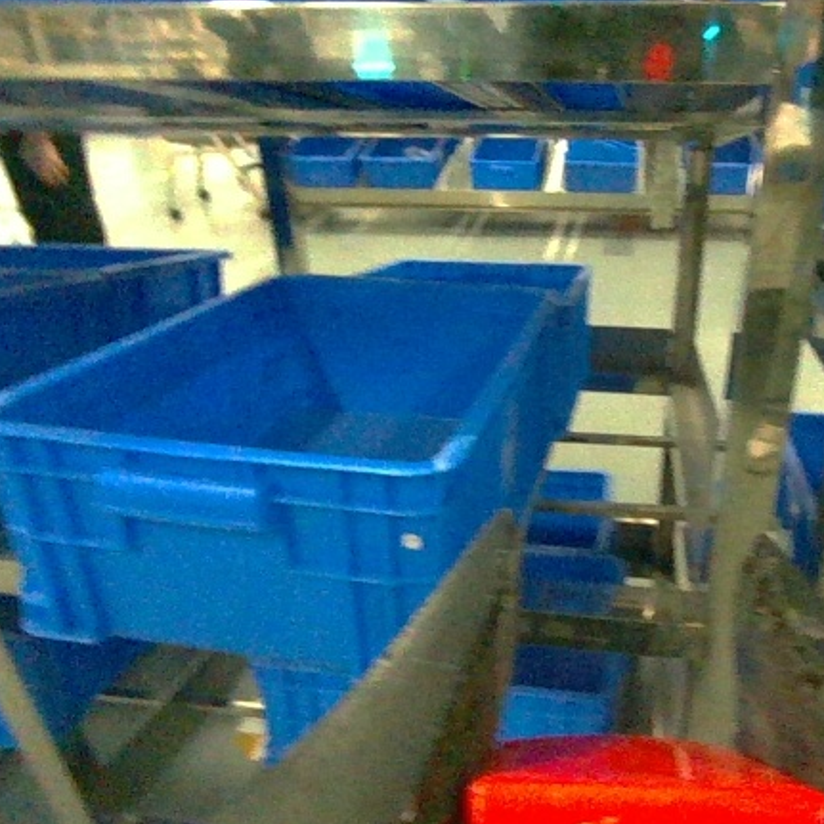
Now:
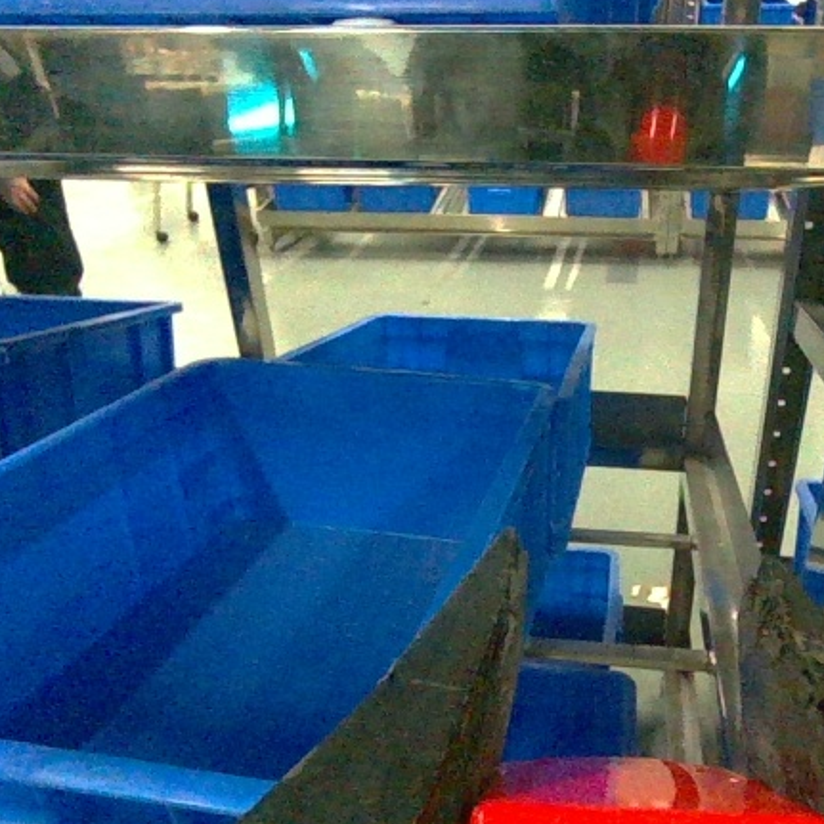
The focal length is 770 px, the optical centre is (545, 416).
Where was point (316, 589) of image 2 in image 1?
[369, 451]
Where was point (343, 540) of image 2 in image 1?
[387, 420]
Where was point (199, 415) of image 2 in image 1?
[274, 318]
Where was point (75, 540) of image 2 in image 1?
[195, 395]
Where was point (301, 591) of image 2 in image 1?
[357, 452]
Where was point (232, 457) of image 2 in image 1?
[297, 355]
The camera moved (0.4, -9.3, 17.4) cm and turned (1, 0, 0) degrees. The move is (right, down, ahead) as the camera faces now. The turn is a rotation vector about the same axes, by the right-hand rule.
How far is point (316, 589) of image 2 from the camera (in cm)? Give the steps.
Match in image 1: (369, 451)
Lens distortion: small
With the camera's turn undone = (369, 451) rotated by (-1, 0, 0) degrees = (369, 464)
Parallax in y = 464 - 589 = -125 px
Pixels from centre = 464 - 416 = 48 px
Depth = (focal length * move down - pixels from centre * move ahead) / parallax = (770 * (-9.3) - 48 * 17.4) / (-125) = (-7161 - 835.2) / (-125) = -7996.2 / (-125) = 64.0 cm
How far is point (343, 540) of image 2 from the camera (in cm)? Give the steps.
Match in image 1: (387, 420)
Lens distortion: small
With the camera's turn undone = (387, 420) rotated by (-1, 0, 0) degrees = (387, 433)
Parallax in y = 433 - 540 = -107 px
Pixels from centre = 433 - 416 = 17 px
Depth = (focal length * move down - pixels from centre * move ahead) / parallax = (770 * (-9.3) - 17 * 17.4) / (-107) = (-7161 - 295.8) / (-107) = -7456.8 / (-107) = 69.7 cm
